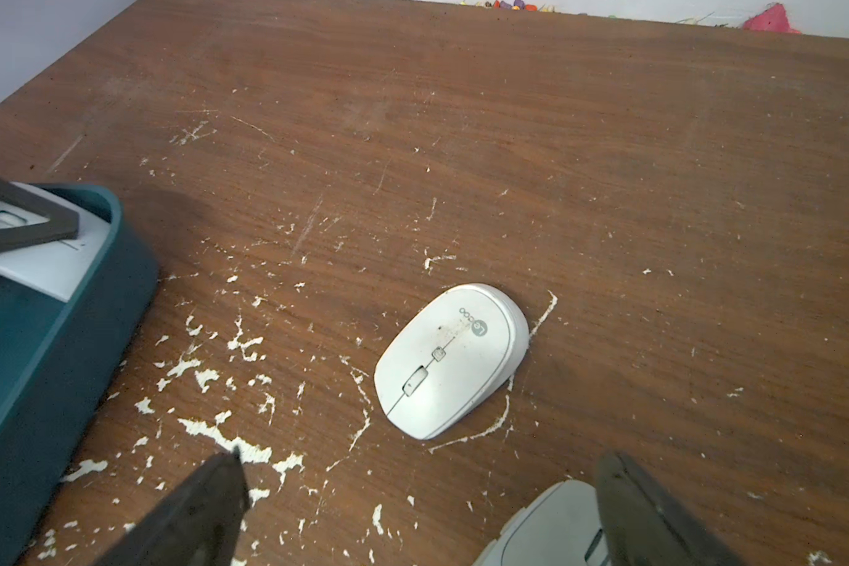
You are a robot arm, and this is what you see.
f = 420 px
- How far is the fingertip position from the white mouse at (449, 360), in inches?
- 5.6 inches
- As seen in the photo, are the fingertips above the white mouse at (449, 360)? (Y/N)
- N
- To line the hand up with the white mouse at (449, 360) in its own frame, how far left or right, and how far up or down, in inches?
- Right 0.8 inches / down 2.8 inches
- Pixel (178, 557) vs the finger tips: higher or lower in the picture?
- Lower
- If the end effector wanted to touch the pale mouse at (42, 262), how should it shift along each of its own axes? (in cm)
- Left 22.5 centimetres / down 3.2 centimetres / forward 15.7 centimetres
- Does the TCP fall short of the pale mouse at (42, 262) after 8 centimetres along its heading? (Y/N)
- Y
